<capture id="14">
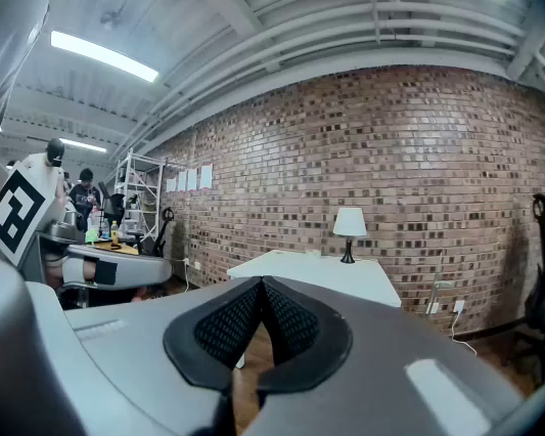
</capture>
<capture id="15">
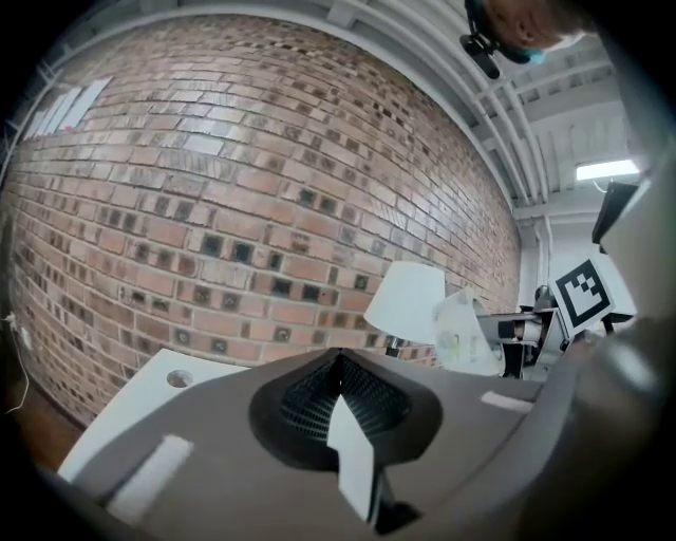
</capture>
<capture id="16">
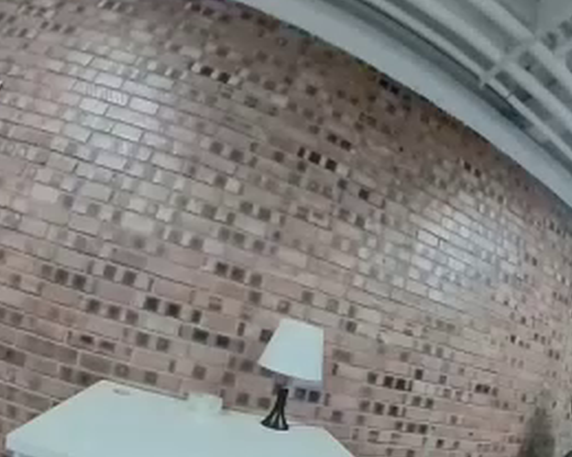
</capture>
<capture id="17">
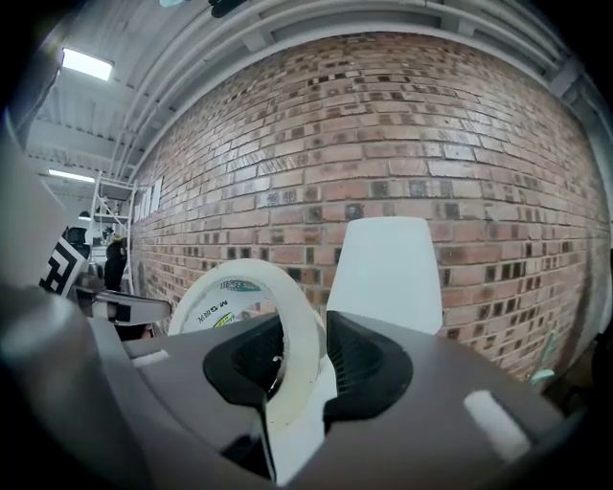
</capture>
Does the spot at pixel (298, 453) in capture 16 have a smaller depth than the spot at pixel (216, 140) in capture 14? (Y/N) Y
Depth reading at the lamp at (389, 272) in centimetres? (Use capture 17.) 16.9
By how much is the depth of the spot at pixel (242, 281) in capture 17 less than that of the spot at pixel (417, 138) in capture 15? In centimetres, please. 46.5
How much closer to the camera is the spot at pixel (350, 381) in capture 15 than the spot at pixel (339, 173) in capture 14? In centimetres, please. 99.1
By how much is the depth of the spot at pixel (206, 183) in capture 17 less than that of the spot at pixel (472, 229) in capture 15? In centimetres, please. 17.8
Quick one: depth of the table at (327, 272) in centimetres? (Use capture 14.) 81.1
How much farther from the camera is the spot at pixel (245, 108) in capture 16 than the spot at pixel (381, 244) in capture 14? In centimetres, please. 41.4
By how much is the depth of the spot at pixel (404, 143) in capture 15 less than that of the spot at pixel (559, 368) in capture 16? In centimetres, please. 86.1
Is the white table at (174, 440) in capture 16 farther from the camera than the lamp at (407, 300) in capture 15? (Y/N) Y
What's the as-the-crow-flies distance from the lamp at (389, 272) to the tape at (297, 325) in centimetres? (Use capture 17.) 14.4
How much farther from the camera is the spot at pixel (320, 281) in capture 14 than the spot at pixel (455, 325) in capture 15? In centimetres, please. 57.5
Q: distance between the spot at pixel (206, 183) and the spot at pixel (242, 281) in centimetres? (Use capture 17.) 72.4
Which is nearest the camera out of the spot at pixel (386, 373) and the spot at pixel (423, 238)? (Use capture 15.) spot at pixel (386, 373)
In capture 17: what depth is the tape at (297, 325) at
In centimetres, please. 7.8
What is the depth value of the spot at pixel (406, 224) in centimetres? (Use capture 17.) 16.9
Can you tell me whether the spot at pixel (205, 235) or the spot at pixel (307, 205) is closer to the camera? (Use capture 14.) spot at pixel (307, 205)
